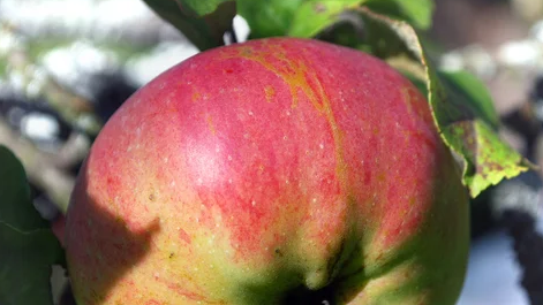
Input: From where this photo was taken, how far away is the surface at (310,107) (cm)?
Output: 20.0 centimeters
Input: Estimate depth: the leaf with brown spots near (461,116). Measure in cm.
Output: 22.1 centimeters
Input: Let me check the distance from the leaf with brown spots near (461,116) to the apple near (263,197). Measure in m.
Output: 0.050 meters
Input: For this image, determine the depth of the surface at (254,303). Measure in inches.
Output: 7.9 inches
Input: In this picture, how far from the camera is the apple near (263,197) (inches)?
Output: 7.6 inches
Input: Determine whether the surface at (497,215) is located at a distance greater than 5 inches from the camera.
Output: yes
